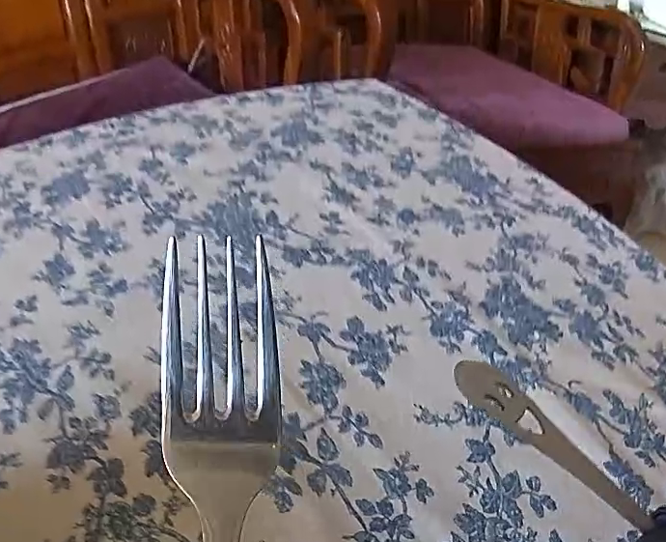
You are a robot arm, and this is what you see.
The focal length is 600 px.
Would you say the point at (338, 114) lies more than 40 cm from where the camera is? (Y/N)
Y
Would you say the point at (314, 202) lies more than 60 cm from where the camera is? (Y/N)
N
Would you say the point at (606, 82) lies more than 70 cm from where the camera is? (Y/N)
Y
